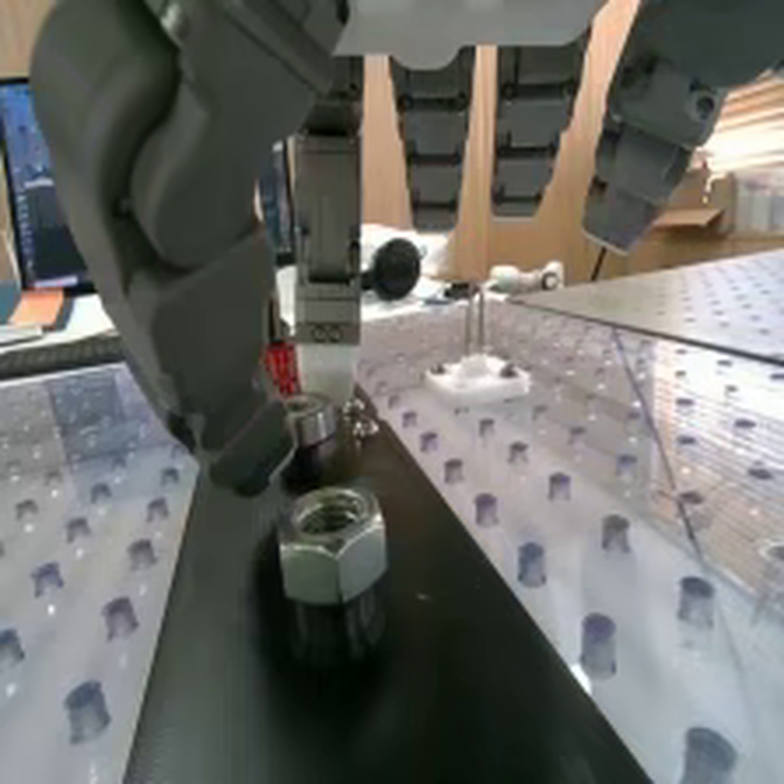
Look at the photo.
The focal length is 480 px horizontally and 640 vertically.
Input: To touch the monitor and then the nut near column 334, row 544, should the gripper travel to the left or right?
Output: Right.
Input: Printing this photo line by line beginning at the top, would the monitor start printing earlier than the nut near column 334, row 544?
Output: Yes.
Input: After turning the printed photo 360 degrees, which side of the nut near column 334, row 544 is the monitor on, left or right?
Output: Left.
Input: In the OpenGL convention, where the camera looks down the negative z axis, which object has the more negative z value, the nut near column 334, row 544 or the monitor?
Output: The monitor.
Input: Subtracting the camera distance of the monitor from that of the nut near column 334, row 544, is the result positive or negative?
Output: Negative.
